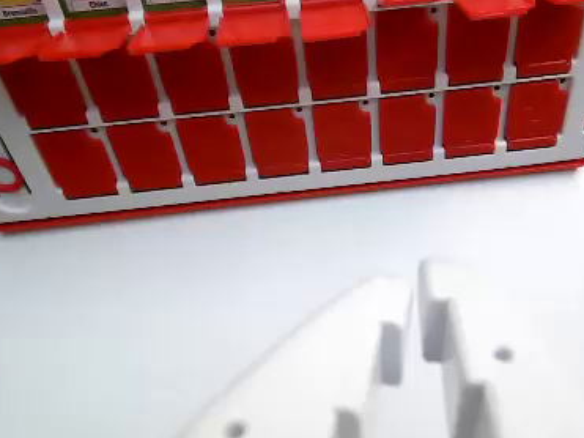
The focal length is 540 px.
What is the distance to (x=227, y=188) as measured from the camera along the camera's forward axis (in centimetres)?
27.6

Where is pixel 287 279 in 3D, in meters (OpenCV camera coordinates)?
(-0.002, 0.031, 0.275)

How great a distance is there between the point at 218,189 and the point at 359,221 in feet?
0.24

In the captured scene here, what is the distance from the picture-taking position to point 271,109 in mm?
250

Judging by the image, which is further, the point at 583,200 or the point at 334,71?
the point at 583,200

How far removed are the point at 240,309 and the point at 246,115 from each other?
0.311ft

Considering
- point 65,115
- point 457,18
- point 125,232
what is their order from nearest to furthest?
point 457,18 → point 65,115 → point 125,232

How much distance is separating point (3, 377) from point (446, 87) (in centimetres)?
24.8

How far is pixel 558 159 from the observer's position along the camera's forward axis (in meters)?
0.27

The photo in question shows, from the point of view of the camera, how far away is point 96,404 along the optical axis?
270 mm

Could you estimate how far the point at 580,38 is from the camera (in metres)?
0.23

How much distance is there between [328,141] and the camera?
0.26 meters

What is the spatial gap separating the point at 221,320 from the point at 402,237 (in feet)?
0.33

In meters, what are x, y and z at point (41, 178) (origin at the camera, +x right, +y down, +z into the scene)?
(-0.115, -0.019, 0.270)

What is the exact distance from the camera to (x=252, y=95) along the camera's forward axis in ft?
0.80

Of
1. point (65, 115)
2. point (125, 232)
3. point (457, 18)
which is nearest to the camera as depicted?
point (457, 18)

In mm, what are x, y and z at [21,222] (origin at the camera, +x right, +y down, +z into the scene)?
(-132, 2, 287)

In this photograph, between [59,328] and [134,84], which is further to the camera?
[59,328]

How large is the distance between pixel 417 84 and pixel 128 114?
0.424ft

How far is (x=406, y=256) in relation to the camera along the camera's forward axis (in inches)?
10.69

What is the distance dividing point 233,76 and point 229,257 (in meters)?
0.09

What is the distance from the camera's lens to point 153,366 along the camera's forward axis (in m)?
0.27

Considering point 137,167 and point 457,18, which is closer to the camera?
point 457,18
